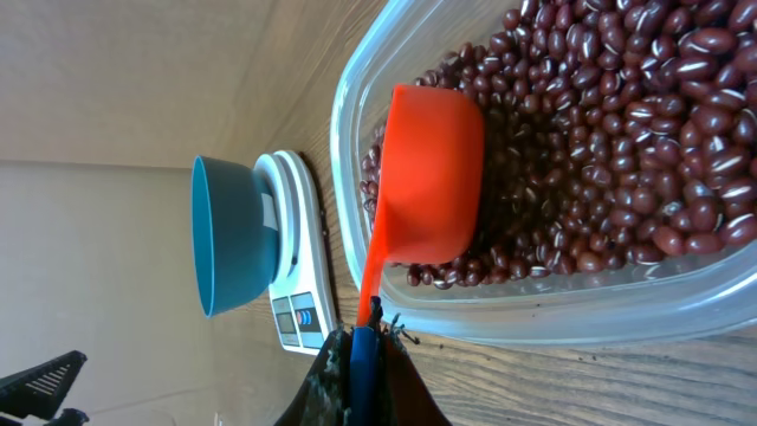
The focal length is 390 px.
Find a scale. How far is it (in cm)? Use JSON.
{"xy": [298, 289], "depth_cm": 38.6}
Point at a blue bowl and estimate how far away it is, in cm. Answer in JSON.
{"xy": [234, 234], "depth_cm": 33.9}
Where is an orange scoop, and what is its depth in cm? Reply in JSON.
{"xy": [432, 153], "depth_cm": 11.3}
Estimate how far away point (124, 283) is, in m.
0.999
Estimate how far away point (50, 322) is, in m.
0.920
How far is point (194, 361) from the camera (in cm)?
105.3
